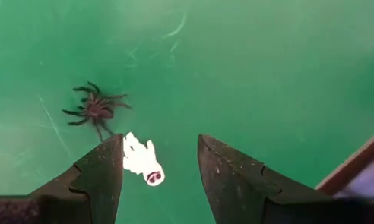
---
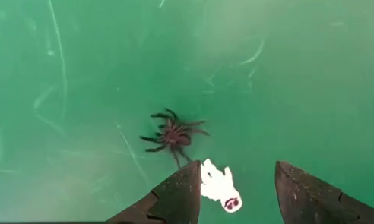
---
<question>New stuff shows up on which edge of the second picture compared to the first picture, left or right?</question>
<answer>Left.</answer>
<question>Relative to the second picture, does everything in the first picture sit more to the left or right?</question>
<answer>Left.</answer>
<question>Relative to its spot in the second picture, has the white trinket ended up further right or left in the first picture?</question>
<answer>Left.</answer>
